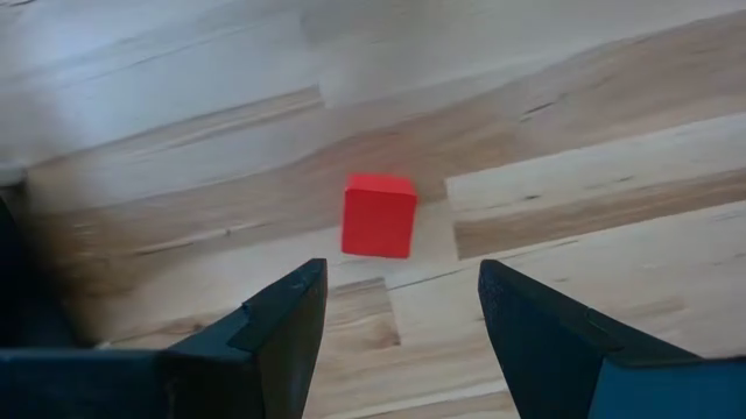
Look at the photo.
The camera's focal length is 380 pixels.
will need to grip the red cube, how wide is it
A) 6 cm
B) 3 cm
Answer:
B
